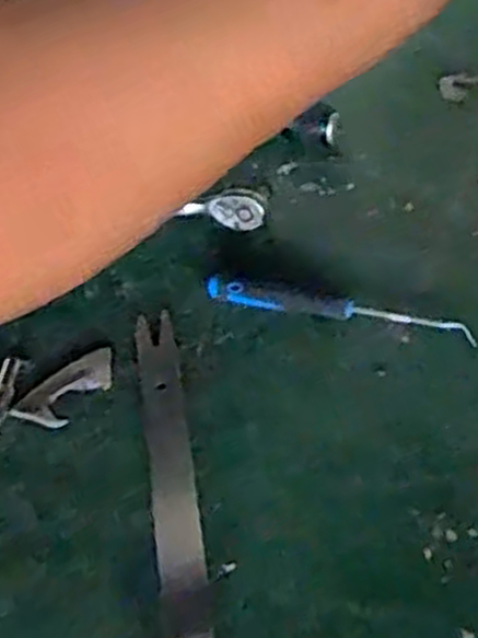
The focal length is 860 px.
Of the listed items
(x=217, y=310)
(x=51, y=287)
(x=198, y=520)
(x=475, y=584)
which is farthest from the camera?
(x=217, y=310)

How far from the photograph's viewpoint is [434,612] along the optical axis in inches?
15.38

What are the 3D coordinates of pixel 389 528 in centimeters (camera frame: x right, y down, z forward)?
(7.3, 9.9, 42.1)

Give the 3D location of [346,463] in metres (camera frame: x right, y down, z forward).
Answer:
(0.055, 0.073, 0.449)

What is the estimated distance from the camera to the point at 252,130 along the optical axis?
277 millimetres

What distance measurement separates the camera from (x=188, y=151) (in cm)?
27.6

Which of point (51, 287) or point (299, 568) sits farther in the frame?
point (299, 568)

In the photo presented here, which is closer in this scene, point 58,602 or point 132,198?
point 132,198

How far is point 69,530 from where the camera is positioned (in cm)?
44.8

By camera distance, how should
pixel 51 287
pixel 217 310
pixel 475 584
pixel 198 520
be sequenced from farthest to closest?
pixel 217 310, pixel 198 520, pixel 475 584, pixel 51 287

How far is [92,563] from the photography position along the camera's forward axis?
435mm

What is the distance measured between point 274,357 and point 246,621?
0.483 feet

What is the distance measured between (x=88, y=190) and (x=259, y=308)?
0.851ft

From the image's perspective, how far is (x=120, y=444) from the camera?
0.475m

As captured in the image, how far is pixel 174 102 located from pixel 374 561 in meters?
0.243

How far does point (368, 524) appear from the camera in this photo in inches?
16.71

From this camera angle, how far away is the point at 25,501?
46.2 centimetres

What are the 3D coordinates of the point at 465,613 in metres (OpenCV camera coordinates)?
(0.100, 0.128, 0.387)

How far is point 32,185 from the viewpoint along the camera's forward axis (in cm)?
26.5

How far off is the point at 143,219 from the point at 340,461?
0.218 meters

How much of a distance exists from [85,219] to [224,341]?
24.6cm

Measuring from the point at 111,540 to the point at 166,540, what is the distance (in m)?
0.027

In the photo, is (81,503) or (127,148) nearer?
(127,148)
